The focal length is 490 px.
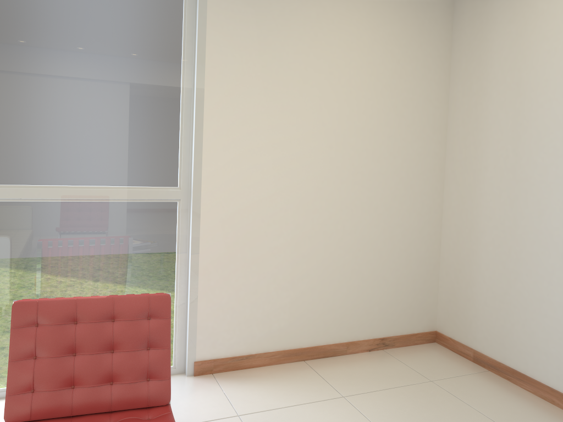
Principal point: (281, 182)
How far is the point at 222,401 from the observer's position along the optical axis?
2.96m

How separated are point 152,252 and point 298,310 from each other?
1.15 meters

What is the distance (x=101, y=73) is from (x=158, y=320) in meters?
1.59

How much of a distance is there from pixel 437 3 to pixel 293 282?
2490mm

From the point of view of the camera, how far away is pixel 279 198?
3.48 m

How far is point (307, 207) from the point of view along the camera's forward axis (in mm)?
3566

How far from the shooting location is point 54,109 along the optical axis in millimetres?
2931

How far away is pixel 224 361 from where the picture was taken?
3369 mm

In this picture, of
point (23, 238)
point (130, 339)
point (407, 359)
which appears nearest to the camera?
point (130, 339)

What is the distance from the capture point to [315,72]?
139 inches

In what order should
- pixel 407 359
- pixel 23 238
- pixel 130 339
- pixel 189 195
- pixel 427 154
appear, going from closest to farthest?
pixel 130 339
pixel 23 238
pixel 189 195
pixel 407 359
pixel 427 154

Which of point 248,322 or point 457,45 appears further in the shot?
point 457,45

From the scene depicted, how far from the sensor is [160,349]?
7.59 feet

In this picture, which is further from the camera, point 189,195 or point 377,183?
point 377,183

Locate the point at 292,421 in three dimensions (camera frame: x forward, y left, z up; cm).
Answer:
(277, -6, -136)

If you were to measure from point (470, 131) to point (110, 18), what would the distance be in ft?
8.95

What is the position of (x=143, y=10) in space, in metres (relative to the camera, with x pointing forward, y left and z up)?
(3.10, 0.88, 1.10)

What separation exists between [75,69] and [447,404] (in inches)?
122

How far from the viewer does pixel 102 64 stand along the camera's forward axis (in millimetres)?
3022

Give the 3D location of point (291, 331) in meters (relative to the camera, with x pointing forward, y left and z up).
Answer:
(3.57, -0.07, -1.09)

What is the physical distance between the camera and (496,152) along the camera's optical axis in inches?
140

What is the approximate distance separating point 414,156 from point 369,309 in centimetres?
127

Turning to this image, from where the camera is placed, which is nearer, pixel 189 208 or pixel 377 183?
pixel 189 208
